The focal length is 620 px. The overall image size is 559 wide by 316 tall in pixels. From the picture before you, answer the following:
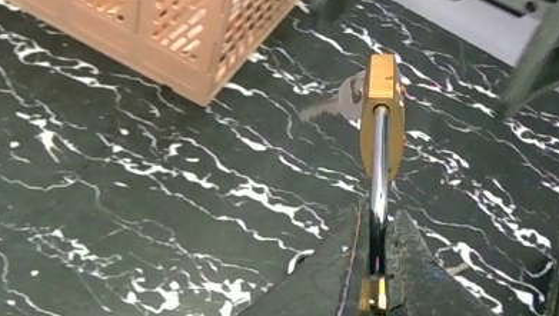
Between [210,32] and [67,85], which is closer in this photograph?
[210,32]

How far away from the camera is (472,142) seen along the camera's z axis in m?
0.713

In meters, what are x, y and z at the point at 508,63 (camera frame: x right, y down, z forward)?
(0.320, -0.132, 0.825)

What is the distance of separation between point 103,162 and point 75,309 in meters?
0.139

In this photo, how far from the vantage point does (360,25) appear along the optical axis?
79.4cm

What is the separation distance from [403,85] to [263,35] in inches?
7.03

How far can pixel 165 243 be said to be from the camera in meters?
0.549

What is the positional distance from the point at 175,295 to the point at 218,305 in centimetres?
3.5

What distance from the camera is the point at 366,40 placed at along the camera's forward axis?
2.548 ft

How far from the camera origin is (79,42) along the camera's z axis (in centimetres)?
66.5

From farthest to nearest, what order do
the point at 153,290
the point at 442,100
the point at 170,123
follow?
the point at 442,100 → the point at 170,123 → the point at 153,290

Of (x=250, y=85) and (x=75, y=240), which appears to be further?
(x=250, y=85)

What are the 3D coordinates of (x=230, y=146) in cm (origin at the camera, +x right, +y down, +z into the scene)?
(-4.5, -1.2, 62.8)

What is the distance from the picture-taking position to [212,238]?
562mm

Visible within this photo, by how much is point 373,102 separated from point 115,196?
435 millimetres

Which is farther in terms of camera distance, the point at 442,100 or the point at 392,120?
the point at 442,100

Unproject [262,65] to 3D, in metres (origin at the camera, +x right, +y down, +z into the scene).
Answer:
(-0.017, -0.105, 0.709)

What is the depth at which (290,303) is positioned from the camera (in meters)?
0.086

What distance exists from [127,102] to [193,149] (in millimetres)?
81

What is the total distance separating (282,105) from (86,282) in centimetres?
27.1

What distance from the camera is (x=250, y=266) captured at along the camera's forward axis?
0.553 metres

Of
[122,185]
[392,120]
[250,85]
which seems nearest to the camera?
[392,120]

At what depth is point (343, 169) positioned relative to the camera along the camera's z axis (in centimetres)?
64.3
